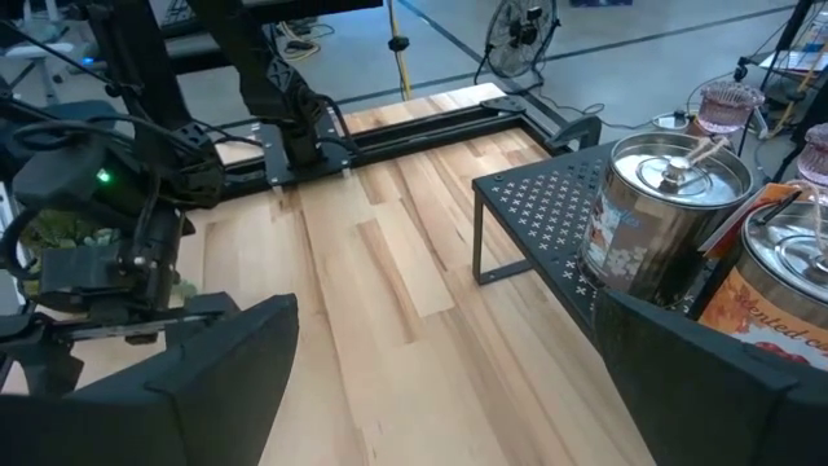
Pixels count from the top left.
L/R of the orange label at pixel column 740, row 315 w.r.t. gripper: Right
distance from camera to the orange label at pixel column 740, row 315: 203 millimetres
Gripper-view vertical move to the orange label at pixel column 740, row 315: Down
